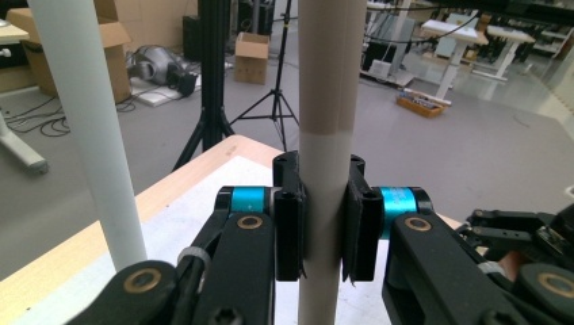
the spot at pixel (248, 91) camera depth	2.67 meters
the spot at pixel (383, 210) compared to the spot at pixel (192, 136), nearer	the spot at pixel (383, 210)
depth offset the spot at pixel (520, 176) relative to the spot at pixel (45, 25)	2.01 meters
the spot at pixel (504, 180) distance to camera	2.03 meters
the spot at pixel (148, 119) observed depth	2.01 meters
the spot at pixel (520, 176) to the spot at pixel (148, 119) straight line	2.68 meters
